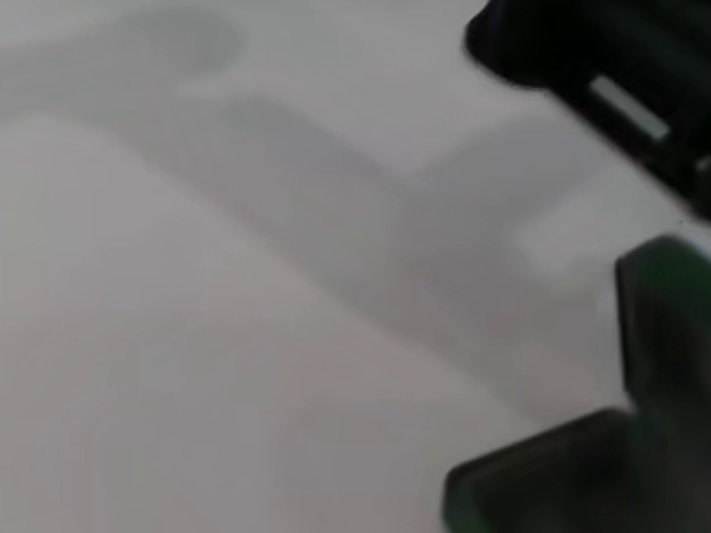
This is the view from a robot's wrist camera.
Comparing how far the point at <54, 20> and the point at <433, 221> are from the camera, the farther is the point at <54, 20>.
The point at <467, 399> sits 37 cm from the camera.
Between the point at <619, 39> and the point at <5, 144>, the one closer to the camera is the point at <619, 39>.
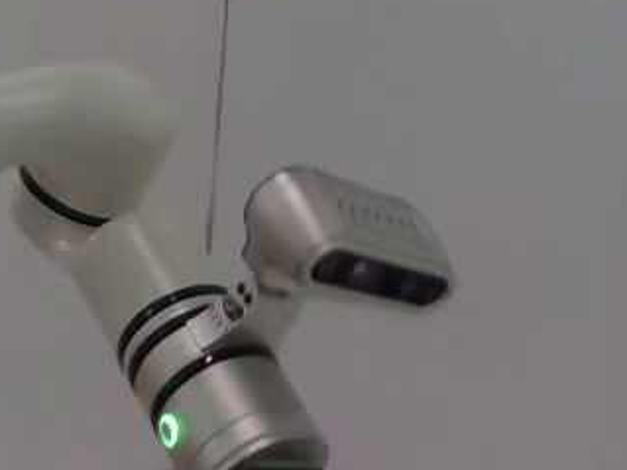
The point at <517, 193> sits 79 cm from the camera.
